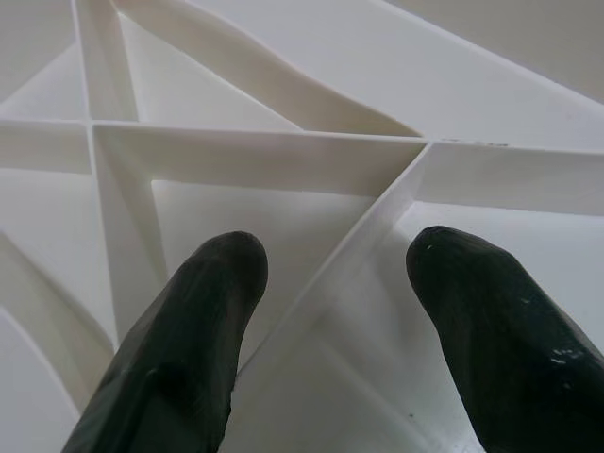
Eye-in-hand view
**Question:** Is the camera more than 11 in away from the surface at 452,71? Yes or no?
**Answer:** no

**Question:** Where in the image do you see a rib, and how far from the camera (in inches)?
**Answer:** 348,245, 4.4 in

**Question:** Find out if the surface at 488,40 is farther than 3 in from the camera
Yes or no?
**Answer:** yes

